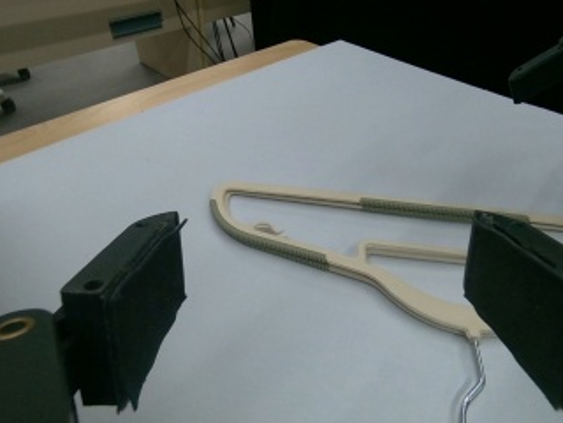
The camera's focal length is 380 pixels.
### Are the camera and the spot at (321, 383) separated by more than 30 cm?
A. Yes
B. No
B. No

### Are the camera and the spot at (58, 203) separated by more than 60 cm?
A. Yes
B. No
B. No

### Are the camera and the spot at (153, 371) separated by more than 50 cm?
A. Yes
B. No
B. No

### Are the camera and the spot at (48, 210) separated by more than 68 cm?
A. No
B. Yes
A. No

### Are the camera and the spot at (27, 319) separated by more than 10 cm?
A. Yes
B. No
B. No

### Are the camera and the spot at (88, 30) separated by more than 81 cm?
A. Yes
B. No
A. Yes

